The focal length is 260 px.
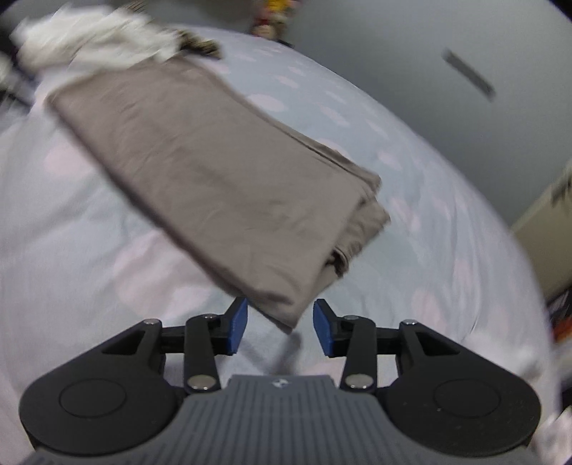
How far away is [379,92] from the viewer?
5.282 feet

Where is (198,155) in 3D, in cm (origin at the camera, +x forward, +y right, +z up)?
(24.7, -8.1, 8.2)

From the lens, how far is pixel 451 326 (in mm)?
274

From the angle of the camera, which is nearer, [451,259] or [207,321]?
[207,321]

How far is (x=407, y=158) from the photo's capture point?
1.997 ft

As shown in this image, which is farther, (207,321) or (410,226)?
(410,226)

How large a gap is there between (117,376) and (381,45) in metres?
2.116

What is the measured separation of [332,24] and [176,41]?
1.753 metres

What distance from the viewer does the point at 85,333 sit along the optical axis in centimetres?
11.8

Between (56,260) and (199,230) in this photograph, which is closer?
(56,260)

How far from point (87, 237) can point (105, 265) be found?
0.093 ft

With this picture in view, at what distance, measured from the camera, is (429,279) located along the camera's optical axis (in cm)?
31.0

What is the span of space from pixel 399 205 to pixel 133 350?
0.416m

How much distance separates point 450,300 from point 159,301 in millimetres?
351

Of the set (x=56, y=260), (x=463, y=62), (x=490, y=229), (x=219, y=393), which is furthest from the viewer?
(x=463, y=62)

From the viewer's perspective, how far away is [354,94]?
33.09 inches

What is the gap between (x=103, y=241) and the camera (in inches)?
6.22

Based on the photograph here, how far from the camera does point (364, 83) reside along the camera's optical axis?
1.632 meters

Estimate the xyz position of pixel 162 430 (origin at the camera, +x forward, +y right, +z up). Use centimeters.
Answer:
(3.8, -2.3, -3.8)

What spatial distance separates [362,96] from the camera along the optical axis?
0.906m

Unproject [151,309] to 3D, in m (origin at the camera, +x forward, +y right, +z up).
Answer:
(0.148, -0.080, -0.045)

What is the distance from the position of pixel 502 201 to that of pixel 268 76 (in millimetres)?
1822

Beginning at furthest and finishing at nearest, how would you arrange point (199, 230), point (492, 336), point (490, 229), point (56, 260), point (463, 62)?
point (463, 62)
point (490, 229)
point (492, 336)
point (199, 230)
point (56, 260)
